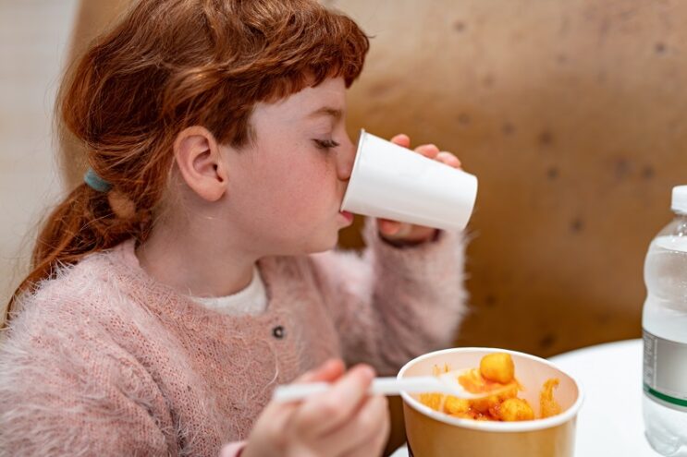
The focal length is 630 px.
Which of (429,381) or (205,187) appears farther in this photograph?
(205,187)

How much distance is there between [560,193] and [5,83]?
1.21 metres

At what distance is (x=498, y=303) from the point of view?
1.16 metres

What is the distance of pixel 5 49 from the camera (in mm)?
1402

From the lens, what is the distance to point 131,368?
65 cm

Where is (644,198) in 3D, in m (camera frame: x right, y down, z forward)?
(0.51, -0.05, 1.06)

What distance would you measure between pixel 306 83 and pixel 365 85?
42cm

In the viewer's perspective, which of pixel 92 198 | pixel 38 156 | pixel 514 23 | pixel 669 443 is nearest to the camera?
pixel 669 443

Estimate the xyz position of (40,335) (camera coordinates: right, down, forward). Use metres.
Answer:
(-0.31, 0.11, 0.65)

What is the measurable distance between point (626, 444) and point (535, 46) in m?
0.67

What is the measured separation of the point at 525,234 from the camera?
112cm

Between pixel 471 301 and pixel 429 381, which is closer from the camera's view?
pixel 429 381

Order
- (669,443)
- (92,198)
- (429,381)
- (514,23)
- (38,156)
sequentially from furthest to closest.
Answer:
(38,156), (514,23), (92,198), (669,443), (429,381)

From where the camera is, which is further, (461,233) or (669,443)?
(461,233)

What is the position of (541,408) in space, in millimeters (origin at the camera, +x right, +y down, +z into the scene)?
(187, 170, 591)

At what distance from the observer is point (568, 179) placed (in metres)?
1.09

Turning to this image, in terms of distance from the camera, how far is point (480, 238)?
1146 millimetres

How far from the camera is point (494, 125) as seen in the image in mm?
1100

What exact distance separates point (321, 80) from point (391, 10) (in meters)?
0.43

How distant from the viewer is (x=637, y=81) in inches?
40.8

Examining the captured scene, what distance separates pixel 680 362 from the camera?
0.61m

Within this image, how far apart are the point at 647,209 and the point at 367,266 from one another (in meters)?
0.49

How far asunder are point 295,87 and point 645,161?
65cm
